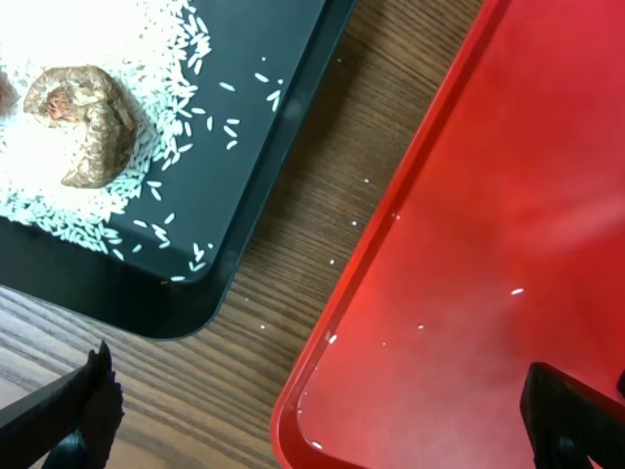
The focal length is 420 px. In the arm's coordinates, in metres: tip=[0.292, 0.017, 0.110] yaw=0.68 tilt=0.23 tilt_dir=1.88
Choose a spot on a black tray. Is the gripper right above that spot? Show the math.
Black tray: at (287, 31)
Spot straight below the gripper: (298, 244)
Gap right in the image ~ -0.005 m
Gap up in the image ~ 0.098 m
Image right, in the arm's axes = (cos(yaw), sin(yaw)) = (cos(0.68), sin(0.68)) = (0.778, 0.629)
Image up, in the arm's axes = (-sin(yaw), cos(yaw)) = (-0.629, 0.778)
Move = gap right * image right + gap up * image up = -0.005 * (0.778, 0.629) + 0.098 * (-0.629, 0.778) = (-0.066, 0.073) m
New position = tip + move = (0.292, 0.017) + (-0.066, 0.073) = (0.226, 0.090) m
Distance to move = sqrt((-0.066)**2 + 0.073**2) = 0.098 m
Lined up (within 0.02 m)? 0.098 >= 0.02, so no
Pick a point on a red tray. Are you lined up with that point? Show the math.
Red tray: at (547, 249)
Spot straight below the gripper: (298, 244)
Gap right in the image ~ 0.133 m
Gap up in the image ~ -0.004 m
Image right, in the arm's axes = (cos(yaw), sin(yaw)) = (cos(0.68), sin(0.68)) = (0.778, 0.629)
Image up, in the arm's axes = (-sin(yaw), cos(yaw)) = (-0.629, 0.778)
Move = gap right * image right + gap up * image up = 0.133 * (0.778, 0.629) + (-0.004) * (-0.629, 0.778) = (0.106, 0.081) m
New position = tip + move = (0.292, 0.017) + (0.106, 0.081) = (0.398, 0.098) m
Distance to move = sqrt(0.106**2 + 0.081**2) = 0.133 m
Lined up (within 0.02 m)? 0.133 >= 0.02, so no
